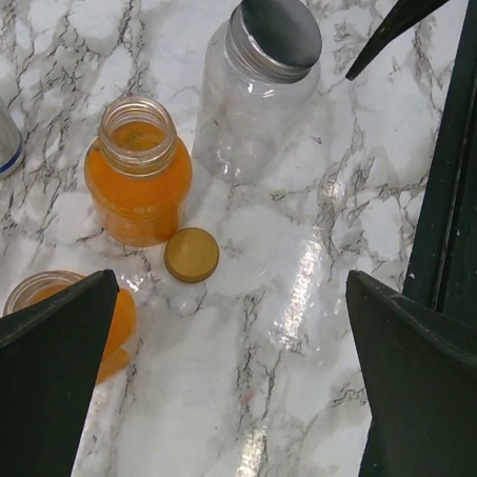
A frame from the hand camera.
Prompt: In a left-right mirrored copy of the photo, which side of the jar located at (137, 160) is the silver lid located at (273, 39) on, right or left?
Response: left

Prompt: Counting the silver lid and the jar, how many lie further left in the image than the jar: none or one?
Response: none

Prompt: If objects in the photo were listed from top to bottom, which of the silver lid or the jar would come later?
Response: the jar

